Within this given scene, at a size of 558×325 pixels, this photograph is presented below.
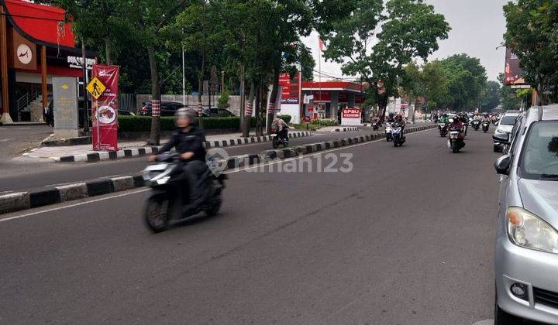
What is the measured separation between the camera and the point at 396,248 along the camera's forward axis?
5.50 m

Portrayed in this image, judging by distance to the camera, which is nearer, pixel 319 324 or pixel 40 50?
pixel 319 324

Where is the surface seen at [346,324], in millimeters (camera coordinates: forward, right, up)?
(3531, 496, -1189)

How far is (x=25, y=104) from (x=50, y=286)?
112 ft

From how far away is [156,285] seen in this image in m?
4.28

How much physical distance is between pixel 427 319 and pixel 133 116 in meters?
20.3

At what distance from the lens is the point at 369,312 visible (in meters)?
3.75

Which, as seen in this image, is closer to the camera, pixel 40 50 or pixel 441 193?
pixel 441 193

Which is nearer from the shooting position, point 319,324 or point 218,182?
point 319,324

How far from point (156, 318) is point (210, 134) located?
24620 millimetres

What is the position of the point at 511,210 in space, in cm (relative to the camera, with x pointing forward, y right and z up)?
(339, 163, -33)

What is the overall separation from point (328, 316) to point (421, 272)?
144cm

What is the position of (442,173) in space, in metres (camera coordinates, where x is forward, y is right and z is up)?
(12.11, 4.10, -0.28)

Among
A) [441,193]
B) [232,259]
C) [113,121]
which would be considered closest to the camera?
[232,259]

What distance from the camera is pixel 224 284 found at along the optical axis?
4.31 m

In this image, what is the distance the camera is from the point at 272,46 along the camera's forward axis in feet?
75.3

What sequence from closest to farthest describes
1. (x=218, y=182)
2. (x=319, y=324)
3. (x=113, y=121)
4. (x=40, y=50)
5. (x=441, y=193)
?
(x=319, y=324) → (x=218, y=182) → (x=441, y=193) → (x=113, y=121) → (x=40, y=50)

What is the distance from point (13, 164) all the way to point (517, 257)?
547 inches

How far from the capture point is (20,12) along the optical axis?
30.5 meters

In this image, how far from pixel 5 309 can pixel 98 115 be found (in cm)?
1334

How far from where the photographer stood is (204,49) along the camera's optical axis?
25062 millimetres

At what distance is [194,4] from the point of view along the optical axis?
20703mm

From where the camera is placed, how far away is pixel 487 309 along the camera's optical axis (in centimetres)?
386
